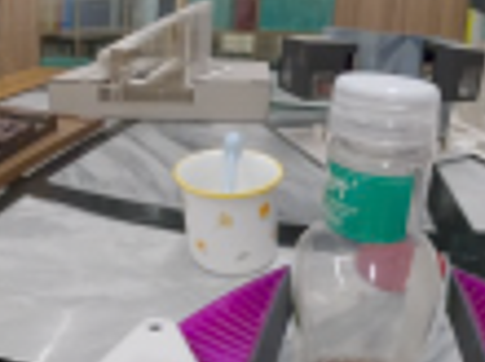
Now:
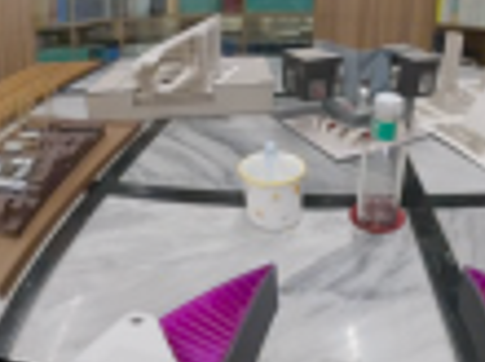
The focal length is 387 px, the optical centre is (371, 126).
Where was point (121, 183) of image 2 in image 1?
[49, 183]
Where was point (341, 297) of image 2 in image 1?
out of view
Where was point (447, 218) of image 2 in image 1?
out of view
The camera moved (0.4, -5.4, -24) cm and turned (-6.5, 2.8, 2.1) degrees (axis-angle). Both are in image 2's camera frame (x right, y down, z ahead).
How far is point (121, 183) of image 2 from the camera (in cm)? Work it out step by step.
Same point in image 1: (49, 183)
Lens distortion: too large to triangulate
Depth ≈ 61.6 cm
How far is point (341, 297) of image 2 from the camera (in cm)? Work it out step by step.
Same point in image 1: out of view, so can't triangulate
Depth ≈ 45.0 cm
